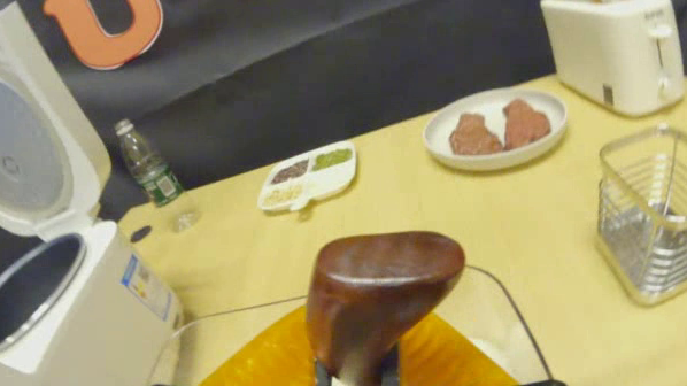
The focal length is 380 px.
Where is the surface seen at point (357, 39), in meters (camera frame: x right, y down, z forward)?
(0.030, -0.365, 0.722)

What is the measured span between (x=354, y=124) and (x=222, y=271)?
51.8 cm

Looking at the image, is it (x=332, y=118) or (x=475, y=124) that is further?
(x=332, y=118)

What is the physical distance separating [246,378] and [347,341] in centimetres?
3.3

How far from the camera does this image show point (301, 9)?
2.251ft

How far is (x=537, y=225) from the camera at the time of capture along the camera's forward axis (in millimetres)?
321

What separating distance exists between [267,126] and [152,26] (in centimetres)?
38.5

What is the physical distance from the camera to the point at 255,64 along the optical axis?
752mm

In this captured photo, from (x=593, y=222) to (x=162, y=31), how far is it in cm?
86.5

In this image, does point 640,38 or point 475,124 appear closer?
point 640,38

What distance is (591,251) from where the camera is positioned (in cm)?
26.3

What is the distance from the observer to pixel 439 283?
0.069 metres

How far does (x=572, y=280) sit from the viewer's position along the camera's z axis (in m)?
0.250

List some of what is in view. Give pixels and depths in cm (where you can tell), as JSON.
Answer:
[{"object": "wooden spoon", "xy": [381, 291], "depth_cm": 6.9}, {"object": "divided dish", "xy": [307, 176], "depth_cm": 58.5}, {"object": "wire chopstick holder", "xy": [664, 210]}, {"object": "bottle", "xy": [147, 164], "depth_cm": 53.8}, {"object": "toaster", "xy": [615, 45], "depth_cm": 32.3}, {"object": "rice cooker", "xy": [69, 331], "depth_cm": 19.6}]

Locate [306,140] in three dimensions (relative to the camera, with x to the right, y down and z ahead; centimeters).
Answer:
(-8.8, -13.8, 85.9)

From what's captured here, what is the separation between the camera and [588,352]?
0.189m

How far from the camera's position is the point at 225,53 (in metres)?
0.732

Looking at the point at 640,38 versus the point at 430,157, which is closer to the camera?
the point at 640,38
